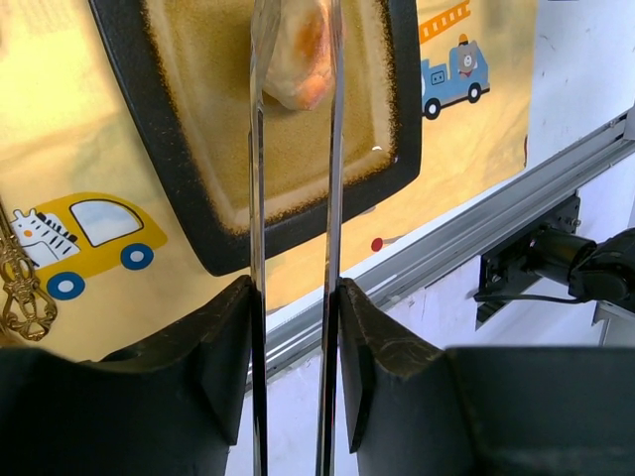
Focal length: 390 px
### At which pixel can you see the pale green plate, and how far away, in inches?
not in the image

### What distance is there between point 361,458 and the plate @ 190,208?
7.2 inches

